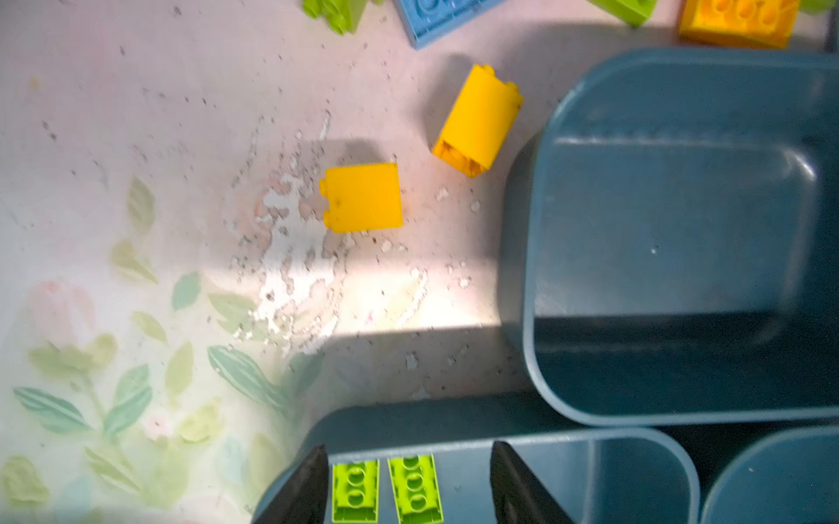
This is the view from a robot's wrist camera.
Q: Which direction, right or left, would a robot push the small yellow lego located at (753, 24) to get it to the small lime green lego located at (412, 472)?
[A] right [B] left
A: B
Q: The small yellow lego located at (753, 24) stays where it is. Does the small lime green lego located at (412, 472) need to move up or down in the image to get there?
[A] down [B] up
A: B
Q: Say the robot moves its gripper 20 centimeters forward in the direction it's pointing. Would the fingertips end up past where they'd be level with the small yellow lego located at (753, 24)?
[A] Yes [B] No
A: A
